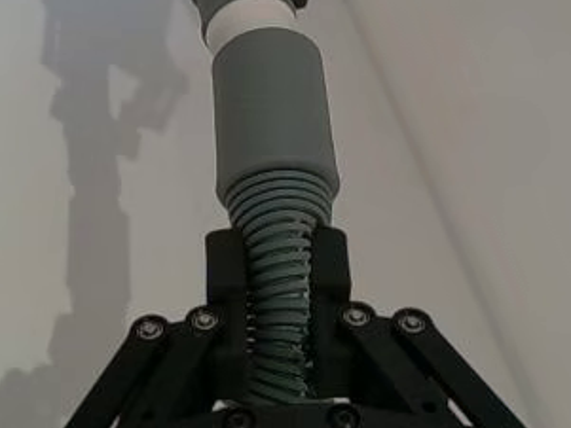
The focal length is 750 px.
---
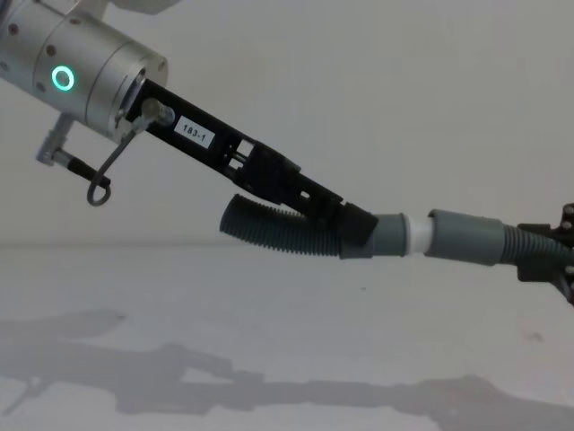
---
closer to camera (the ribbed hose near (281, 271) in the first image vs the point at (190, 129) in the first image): ribbed hose near (281, 271) in the first image
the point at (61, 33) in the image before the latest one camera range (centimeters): 39.0
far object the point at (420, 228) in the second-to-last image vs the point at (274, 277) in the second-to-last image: point at (420, 228) in the second-to-last image
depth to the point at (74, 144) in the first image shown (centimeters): 35.3
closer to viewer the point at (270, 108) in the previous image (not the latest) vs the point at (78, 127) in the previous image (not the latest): point at (270, 108) in the previous image (not the latest)
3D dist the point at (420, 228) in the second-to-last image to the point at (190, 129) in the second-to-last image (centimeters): 26.0
